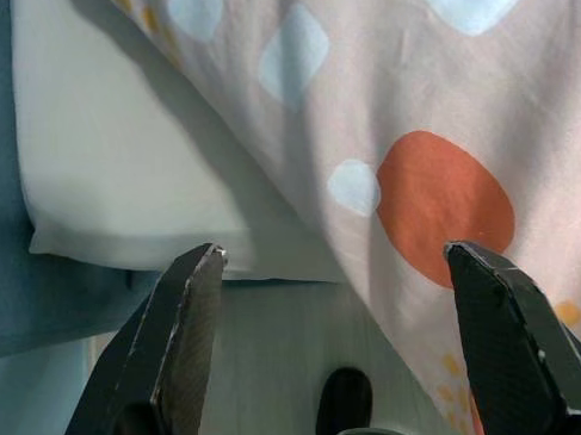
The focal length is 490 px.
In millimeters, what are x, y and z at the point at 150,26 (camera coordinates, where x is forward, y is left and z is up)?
(299, 87, 119)

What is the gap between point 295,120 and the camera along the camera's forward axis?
0.723 ft

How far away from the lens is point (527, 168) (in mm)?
160

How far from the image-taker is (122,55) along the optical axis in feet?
1.23

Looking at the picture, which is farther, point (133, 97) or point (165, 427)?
point (133, 97)

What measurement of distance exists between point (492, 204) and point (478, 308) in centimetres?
8.3

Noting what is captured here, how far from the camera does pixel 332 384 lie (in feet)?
2.27

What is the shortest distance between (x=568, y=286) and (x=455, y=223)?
0.04 metres

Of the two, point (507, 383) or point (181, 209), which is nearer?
point (507, 383)

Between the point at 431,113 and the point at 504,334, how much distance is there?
0.11 m

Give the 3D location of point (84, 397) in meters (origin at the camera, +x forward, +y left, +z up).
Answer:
(0.071, 0.030, -0.026)

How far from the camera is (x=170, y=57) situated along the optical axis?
0.30 m

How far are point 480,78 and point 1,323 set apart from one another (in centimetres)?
37.8

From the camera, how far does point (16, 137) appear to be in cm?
39.7

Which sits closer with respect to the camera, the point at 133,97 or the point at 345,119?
the point at 345,119

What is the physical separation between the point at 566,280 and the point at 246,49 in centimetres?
16.9

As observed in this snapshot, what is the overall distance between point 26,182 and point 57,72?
0.296 feet

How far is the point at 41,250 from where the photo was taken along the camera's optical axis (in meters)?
0.41

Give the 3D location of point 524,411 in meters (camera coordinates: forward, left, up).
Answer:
(0.077, -0.037, -0.031)

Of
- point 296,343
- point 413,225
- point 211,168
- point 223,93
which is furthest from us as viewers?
point 296,343

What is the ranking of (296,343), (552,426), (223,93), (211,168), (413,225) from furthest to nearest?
1. (296,343)
2. (211,168)
3. (223,93)
4. (413,225)
5. (552,426)

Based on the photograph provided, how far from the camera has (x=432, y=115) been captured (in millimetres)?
180

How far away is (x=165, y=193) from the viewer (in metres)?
0.36
